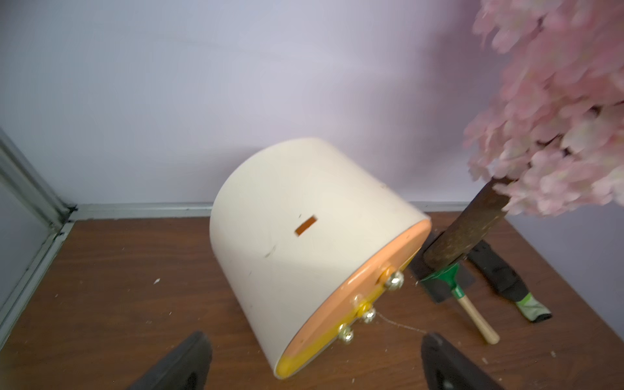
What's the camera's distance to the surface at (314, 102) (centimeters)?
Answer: 38.3 cm
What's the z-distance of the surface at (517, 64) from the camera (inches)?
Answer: 9.5 in
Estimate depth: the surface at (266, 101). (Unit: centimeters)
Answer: 36.8 cm
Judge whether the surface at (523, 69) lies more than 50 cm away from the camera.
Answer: no
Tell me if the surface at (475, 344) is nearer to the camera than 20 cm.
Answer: no
